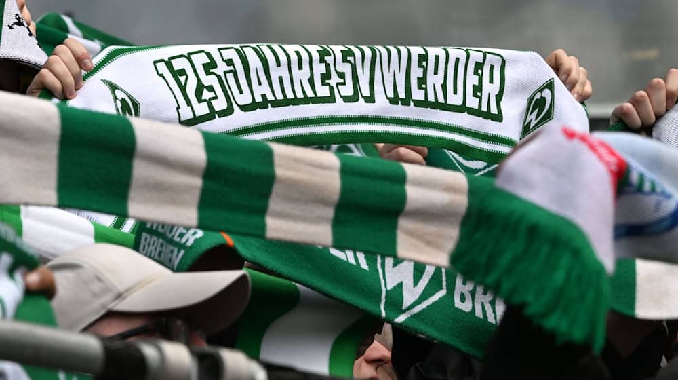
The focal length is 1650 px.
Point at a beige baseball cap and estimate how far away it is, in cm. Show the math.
Pixel: (142, 288)
Edge pixels: (55, 280), (249, 298)
Span in the image = √((249 − 55)² + (298 − 280)²) = 195 px
Physical span ≈ 24.0 cm
Depth = focal length × physical span ÷ span in the image = 1650 × 24.0 ÷ 195 = 203.1 cm
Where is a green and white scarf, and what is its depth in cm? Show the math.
Pixel: (340, 93)
Edge pixels: (84, 81), (580, 105)
Span in the image = √((580 − 84)² + (105 − 81)²) = 497 px
Physical span ≈ 80.1 cm
Depth = focal length × physical span ÷ span in the image = 1650 × 80.1 ÷ 497 = 265.9 cm
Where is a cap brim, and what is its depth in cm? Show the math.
Pixel: (193, 298)
Edge pixels: (110, 309), (249, 295)
Span in the image = √((249 − 110)² + (309 − 295)²) = 140 px
Physical span ≈ 17.2 cm
Depth = focal length × physical span ÷ span in the image = 1650 × 17.2 ÷ 140 = 202.7 cm
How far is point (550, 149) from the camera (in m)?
1.81
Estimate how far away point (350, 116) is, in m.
2.64
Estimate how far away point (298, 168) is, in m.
1.95
